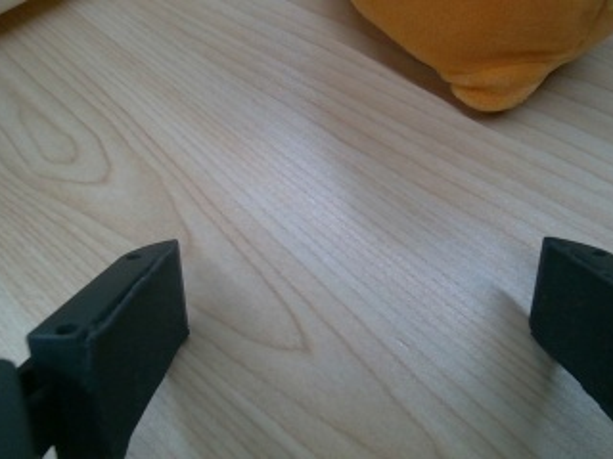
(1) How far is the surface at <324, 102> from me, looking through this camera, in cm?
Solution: Approx. 13.7 cm
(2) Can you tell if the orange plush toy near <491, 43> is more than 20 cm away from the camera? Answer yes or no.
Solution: No
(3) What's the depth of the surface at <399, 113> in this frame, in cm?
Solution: Approx. 13.3 cm
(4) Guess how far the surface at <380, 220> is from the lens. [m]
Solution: Approx. 0.114 m
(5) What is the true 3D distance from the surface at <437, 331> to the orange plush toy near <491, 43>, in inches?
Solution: Approx. 3.0 in
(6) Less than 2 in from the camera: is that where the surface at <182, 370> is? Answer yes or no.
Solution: No
